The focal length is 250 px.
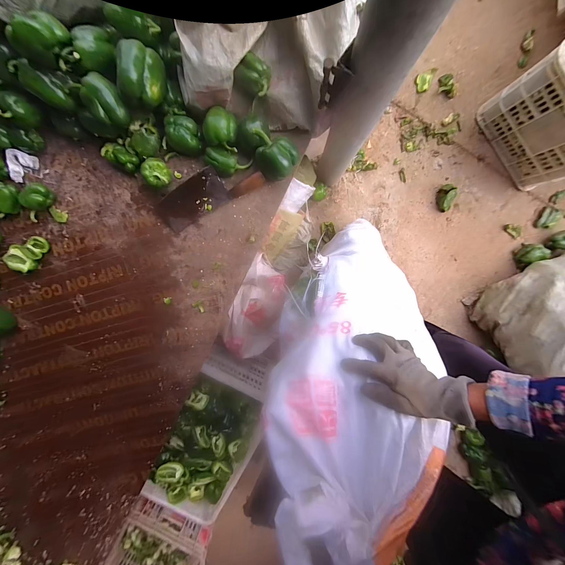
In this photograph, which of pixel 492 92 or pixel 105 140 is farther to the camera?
pixel 492 92

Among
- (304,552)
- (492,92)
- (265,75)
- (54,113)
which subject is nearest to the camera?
(304,552)

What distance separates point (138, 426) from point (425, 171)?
128.5cm

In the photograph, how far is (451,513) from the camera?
78.2 cm

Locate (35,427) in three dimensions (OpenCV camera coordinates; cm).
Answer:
(-75.7, 44.6, 76.1)

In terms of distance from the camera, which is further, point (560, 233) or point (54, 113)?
point (560, 233)

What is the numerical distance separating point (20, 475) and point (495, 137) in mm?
1907

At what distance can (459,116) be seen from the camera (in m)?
0.86

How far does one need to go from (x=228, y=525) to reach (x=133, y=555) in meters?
0.44

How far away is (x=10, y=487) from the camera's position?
78.1cm

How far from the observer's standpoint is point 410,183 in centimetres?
92.4

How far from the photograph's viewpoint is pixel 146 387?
2.342 ft

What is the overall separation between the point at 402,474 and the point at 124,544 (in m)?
1.51

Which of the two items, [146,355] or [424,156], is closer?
[146,355]

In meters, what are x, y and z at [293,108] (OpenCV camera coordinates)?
(0.024, -0.371, 0.530)

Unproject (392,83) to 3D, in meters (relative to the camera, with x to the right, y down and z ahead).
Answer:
(0.152, -0.276, 0.344)

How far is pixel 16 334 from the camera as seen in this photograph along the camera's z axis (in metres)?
0.69

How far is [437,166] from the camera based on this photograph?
0.91 meters

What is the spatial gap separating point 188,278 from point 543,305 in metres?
1.09

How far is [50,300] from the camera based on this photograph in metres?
0.68

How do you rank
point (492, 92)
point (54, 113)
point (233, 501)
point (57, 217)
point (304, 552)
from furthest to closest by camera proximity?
point (233, 501) → point (492, 92) → point (57, 217) → point (54, 113) → point (304, 552)

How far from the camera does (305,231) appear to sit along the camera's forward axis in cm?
95.5

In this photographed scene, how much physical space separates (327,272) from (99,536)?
3.567 feet
